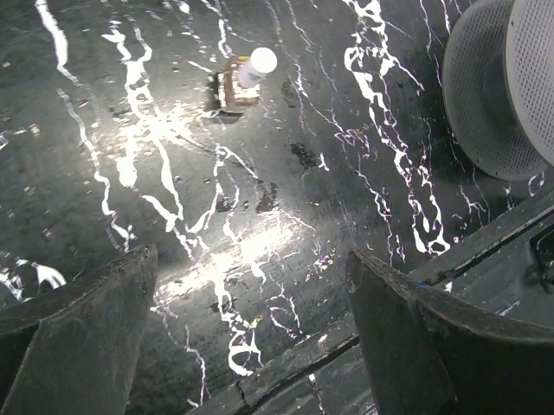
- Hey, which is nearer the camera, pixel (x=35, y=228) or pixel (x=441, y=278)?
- pixel (x=35, y=228)
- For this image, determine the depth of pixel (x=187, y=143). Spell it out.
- eleven inches
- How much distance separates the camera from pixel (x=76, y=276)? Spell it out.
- ten inches
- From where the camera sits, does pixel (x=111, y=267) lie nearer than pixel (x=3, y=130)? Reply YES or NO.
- YES
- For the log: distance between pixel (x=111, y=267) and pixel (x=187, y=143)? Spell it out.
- seven inches
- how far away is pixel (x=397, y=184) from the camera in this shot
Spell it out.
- fourteen inches
